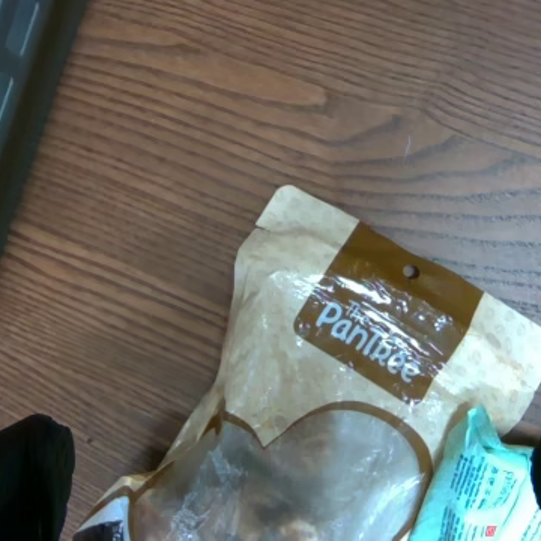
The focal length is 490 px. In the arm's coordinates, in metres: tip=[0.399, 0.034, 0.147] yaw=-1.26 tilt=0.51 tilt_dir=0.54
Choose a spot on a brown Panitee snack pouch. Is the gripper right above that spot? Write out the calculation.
Brown Panitee snack pouch: at (374, 346)
Spot straight below the gripper: (331, 357)
Gap right in the image ≈ 0.020 m
Gap up in the image ≈ 0.005 m
Image right, in the arm's axes = (cos(yaw), sin(yaw)) = (cos(-1.26), sin(-1.26)) = (0.306, -0.952)
Image up, in the arm's axes = (-sin(yaw), cos(yaw)) = (0.952, 0.306)
Move = gap right × image right + gap up × image up = 0.020 × (0.306, -0.952) + 0.005 × (0.952, 0.306) = (0.011, -0.018) m
Target = tip + move = (0.399, 0.034) + (0.011, -0.018) = (0.410, 0.016) m
Distance to move = √(0.011² + (-0.018)²) = 0.021 m
Lined up (within 0.02 m)? 0.021 ≥ 0.02, so no
